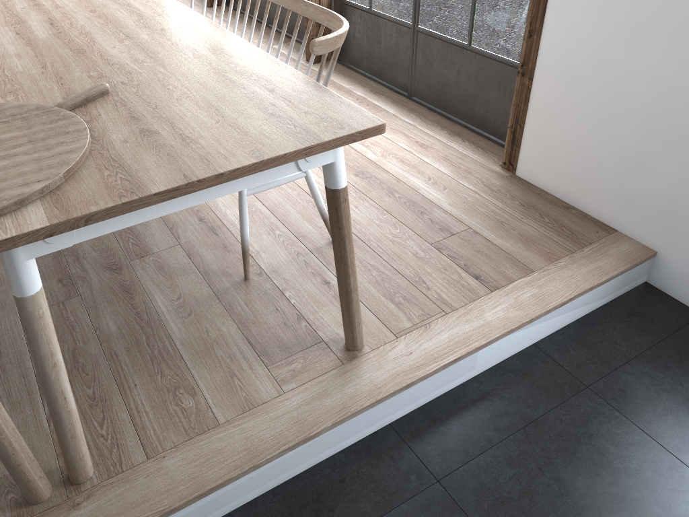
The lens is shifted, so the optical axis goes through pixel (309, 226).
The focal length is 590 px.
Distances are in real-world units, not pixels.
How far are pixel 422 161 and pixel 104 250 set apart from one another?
1464mm

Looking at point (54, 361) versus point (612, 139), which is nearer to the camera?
point (54, 361)

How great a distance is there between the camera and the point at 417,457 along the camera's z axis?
167 centimetres

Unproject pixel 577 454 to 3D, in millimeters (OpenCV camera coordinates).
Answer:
(747, 635, 1656)

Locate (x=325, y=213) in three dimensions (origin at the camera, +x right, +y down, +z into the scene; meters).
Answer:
(0.06, -0.05, 2.20)

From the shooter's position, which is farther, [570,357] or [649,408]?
[570,357]

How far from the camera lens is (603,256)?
215 cm

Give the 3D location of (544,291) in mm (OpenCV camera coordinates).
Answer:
(791, 218, 2011)

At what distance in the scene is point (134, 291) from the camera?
6.85 feet

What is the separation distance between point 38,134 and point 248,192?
755 millimetres

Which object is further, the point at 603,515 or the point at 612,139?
the point at 612,139

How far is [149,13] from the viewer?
2279 millimetres

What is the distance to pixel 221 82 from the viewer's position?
1.65 m

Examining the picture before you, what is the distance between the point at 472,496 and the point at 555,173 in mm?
1414

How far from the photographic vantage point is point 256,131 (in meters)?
1.39

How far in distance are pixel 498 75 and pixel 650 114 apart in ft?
2.79

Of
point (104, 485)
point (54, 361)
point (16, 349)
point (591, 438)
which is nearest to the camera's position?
point (54, 361)

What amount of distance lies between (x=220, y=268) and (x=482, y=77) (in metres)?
1.59

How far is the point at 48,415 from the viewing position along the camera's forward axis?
1660 mm

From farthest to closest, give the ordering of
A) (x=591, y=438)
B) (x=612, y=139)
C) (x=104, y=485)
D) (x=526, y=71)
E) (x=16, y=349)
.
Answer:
(x=526, y=71), (x=612, y=139), (x=16, y=349), (x=591, y=438), (x=104, y=485)

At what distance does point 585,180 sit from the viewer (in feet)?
7.67

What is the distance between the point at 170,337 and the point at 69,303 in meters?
0.42

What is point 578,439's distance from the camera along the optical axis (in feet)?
5.56
